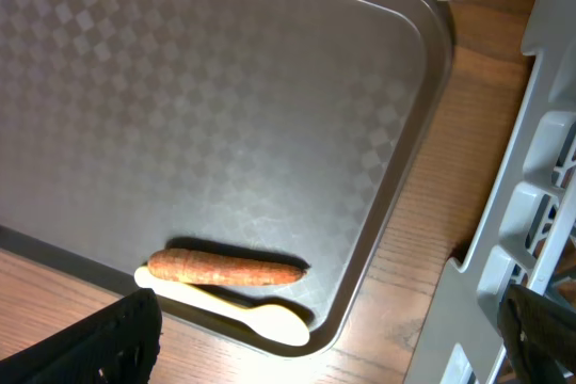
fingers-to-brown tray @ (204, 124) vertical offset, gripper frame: up by 0.6 cm
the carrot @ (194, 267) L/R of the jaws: left
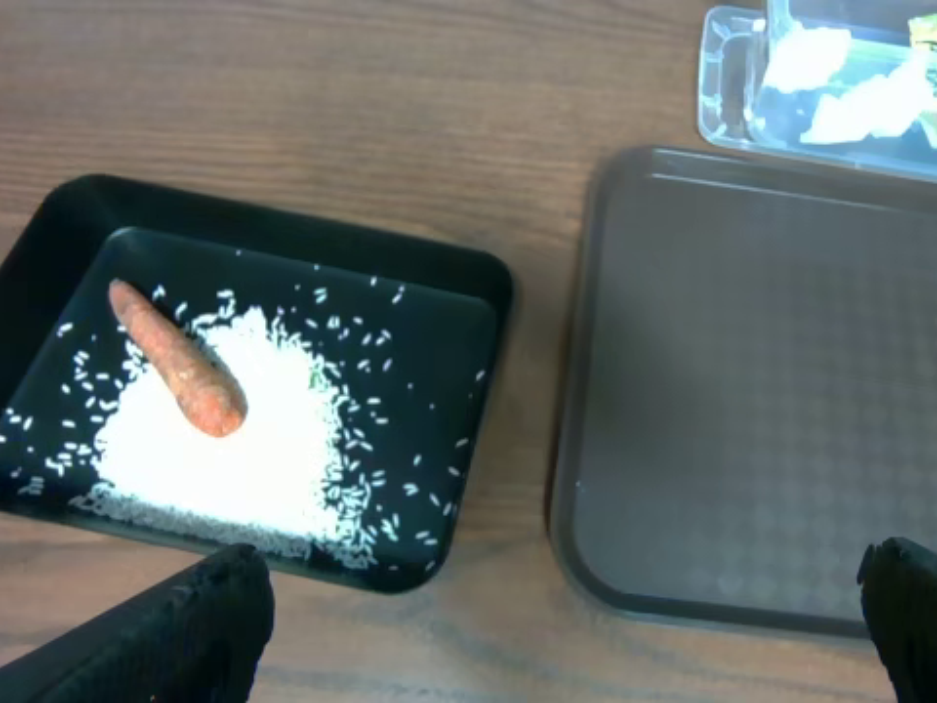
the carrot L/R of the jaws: left
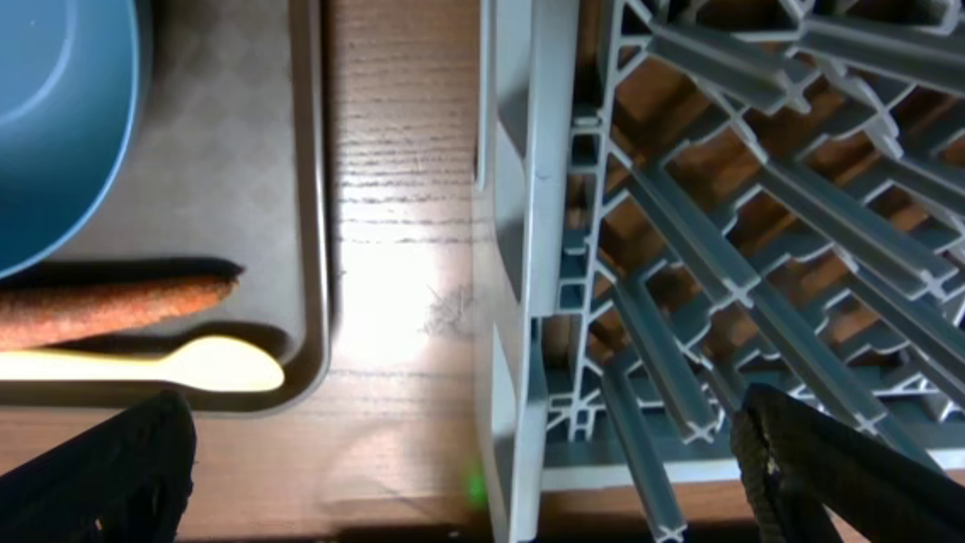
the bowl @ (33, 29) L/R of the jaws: left
